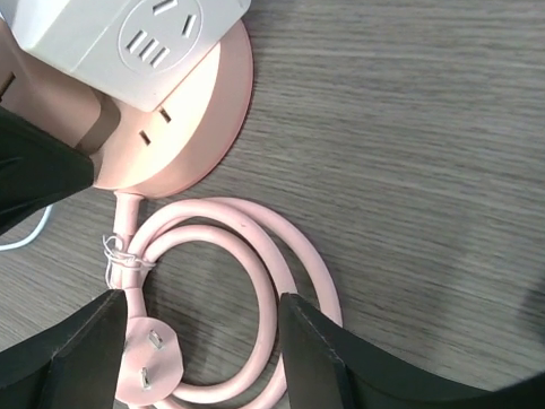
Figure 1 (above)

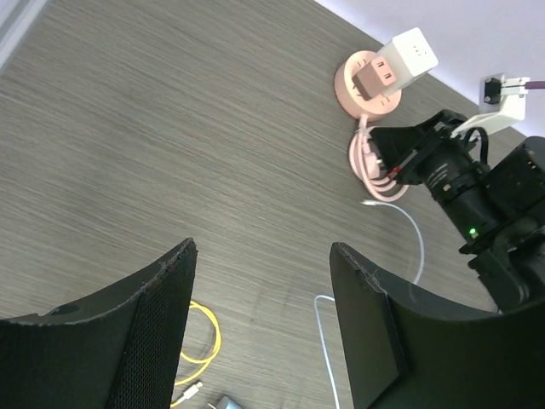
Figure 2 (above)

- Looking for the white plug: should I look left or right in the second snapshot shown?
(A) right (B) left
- A
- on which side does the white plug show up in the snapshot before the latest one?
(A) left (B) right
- A
